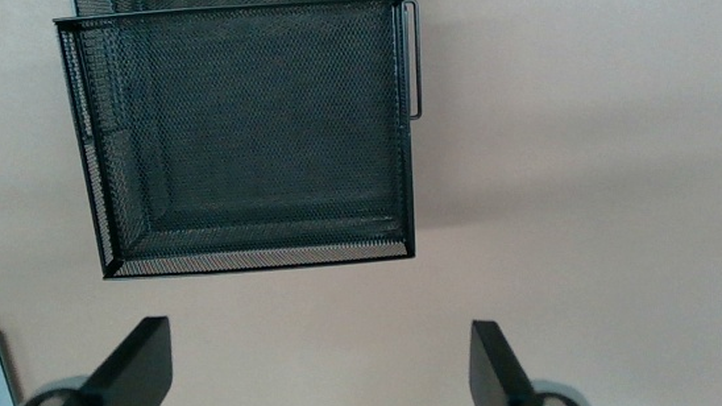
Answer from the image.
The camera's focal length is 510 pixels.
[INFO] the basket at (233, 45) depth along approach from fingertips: 14 in
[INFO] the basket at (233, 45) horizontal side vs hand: Left
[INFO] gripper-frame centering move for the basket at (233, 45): Left 4 in, up 5 in
